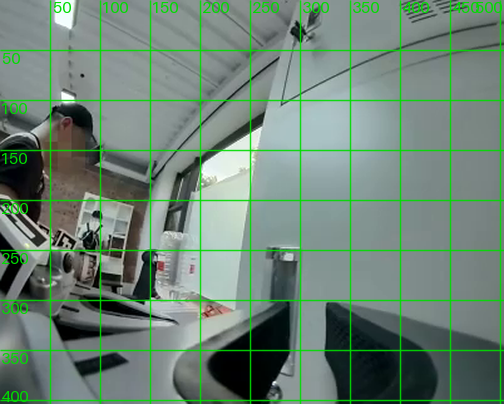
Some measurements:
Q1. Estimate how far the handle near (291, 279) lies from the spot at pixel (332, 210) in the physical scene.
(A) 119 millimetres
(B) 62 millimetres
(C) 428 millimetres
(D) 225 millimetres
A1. B

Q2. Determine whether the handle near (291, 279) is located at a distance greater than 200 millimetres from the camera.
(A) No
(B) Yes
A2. A

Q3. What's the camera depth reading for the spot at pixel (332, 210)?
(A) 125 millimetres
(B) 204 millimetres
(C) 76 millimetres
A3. A

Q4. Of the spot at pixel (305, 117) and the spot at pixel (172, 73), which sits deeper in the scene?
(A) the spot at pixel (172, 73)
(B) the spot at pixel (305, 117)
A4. A

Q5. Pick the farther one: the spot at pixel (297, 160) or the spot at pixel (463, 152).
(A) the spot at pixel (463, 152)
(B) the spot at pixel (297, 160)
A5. B

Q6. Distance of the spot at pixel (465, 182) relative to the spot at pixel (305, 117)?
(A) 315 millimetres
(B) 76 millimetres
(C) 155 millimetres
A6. C

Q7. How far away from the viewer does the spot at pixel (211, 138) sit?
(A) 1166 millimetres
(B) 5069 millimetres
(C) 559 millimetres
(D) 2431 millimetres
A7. D

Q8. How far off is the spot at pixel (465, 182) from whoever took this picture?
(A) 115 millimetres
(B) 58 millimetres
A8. B

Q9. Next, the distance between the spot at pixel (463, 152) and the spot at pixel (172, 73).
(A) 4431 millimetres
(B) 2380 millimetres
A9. B

